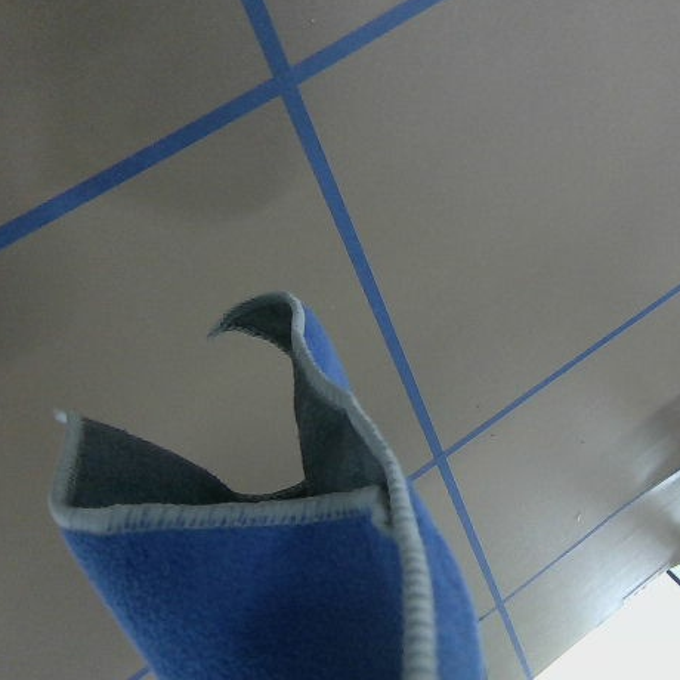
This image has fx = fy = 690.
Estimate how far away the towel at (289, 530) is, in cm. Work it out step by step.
True size ≈ 7.5 cm
Opposite edges: (122, 626), (400, 468)
Size in pixels = √((400 - 122)² + (626 - 468)²) = 320 px
Depth = focal length · true size / size in pixels = 690 · 7.5 / 320 = 16.2 cm
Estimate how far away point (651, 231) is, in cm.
61.7
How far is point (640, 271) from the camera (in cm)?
64.5
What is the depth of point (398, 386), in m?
0.547
